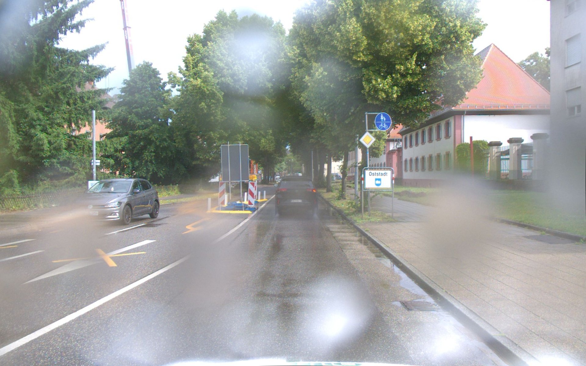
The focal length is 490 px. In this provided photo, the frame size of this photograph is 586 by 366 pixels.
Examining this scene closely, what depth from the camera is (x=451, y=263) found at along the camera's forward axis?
8571mm

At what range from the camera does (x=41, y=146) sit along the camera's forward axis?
25.5 metres

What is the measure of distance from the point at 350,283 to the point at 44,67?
2588 cm

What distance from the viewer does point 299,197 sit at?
19110mm

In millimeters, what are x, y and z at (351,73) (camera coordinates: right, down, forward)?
(1838, -3475, 16852)

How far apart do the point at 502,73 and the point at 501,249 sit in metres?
43.8

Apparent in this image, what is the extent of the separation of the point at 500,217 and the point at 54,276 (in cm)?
1215

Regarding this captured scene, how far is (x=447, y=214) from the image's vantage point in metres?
17.7

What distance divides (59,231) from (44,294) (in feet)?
28.8

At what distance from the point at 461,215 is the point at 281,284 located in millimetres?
11593

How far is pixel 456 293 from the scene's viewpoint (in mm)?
6412

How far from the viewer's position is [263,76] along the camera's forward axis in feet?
129

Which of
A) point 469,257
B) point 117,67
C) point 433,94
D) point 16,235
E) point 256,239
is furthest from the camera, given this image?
point 117,67

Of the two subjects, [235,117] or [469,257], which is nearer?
[469,257]

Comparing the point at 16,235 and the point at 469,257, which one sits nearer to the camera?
the point at 469,257

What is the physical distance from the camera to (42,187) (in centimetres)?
2670

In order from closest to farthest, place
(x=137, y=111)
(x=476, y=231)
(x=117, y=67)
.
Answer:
(x=476, y=231), (x=117, y=67), (x=137, y=111)

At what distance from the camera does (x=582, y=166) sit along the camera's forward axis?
2607 centimetres

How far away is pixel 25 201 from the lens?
20981 millimetres

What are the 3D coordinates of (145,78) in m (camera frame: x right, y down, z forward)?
(-15.62, -9.88, 50.41)

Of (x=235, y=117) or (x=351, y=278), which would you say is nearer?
(x=351, y=278)

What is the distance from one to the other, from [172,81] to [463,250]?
102 feet

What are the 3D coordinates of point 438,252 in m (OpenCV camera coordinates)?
(2.73, 1.35, 9.54)
